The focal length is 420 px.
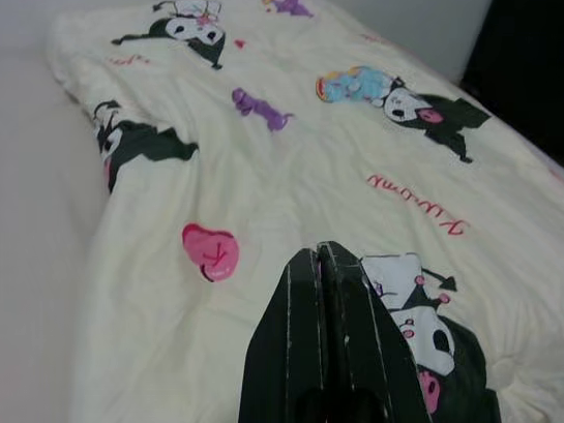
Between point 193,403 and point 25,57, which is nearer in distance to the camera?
point 193,403

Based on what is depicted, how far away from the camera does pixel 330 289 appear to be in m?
0.085

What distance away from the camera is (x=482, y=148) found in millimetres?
663

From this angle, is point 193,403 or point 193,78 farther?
point 193,78

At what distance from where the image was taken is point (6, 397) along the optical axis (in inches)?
14.49

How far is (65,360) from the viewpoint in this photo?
0.391 metres

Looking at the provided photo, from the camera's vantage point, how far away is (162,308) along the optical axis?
1.258ft

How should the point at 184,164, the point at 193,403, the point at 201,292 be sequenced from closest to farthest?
1. the point at 193,403
2. the point at 201,292
3. the point at 184,164

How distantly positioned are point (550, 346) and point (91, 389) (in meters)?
0.464

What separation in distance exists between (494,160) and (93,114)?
603mm

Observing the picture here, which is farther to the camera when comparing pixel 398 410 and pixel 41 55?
pixel 41 55

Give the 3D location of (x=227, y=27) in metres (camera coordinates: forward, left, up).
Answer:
(0.855, 0.110, 0.367)

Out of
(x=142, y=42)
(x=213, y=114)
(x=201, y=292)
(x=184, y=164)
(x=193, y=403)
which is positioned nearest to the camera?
(x=193, y=403)

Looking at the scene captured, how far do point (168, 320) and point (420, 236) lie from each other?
1.006 ft

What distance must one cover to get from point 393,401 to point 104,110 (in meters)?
0.630

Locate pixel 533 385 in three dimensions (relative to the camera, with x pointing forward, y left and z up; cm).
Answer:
(45.5, -27.3, -18.9)

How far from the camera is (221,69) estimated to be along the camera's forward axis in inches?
29.29

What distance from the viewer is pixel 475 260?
504 mm

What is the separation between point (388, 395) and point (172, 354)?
1.069 ft

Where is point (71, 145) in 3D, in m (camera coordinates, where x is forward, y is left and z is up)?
(0.619, 0.304, 0.095)

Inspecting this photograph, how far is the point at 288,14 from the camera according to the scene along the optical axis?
0.901 meters

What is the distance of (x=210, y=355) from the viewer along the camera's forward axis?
0.364 meters

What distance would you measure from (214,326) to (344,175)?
28.1cm
